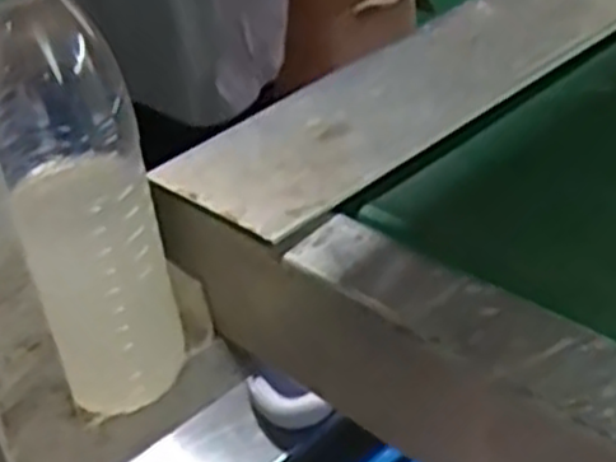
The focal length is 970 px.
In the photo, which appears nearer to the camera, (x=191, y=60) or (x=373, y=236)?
(x=373, y=236)

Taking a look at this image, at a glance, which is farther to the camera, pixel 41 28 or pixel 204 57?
pixel 204 57

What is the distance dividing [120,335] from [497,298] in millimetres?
167

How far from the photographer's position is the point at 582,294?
371mm

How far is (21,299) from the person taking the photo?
1.321 feet

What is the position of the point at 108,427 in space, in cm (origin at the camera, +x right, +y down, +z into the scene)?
(-9.5, 9.4, 46.3)

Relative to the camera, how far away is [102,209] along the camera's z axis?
1.292 ft

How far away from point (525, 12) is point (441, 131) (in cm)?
13.6

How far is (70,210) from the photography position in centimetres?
40.1

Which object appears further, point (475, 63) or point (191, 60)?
point (191, 60)

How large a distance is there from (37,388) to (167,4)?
0.826 meters

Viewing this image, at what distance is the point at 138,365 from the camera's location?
1.465ft

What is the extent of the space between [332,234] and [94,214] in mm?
101

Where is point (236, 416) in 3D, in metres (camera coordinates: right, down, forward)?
(-0.064, 0.166, 0.870)

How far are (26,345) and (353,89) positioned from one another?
213 mm

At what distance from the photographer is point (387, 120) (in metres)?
0.484

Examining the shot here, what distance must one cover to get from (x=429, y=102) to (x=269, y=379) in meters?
0.408

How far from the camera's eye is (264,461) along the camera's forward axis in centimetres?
83.0

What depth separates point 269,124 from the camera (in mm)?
495

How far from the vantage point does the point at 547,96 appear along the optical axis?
19.21 inches

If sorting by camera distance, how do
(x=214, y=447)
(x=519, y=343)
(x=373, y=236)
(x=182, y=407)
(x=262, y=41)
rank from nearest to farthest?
(x=519, y=343), (x=373, y=236), (x=182, y=407), (x=214, y=447), (x=262, y=41)

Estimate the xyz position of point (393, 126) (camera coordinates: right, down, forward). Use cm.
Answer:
(4.2, -5.1, 47.7)

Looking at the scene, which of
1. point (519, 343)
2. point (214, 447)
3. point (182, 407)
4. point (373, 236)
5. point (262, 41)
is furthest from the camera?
point (262, 41)
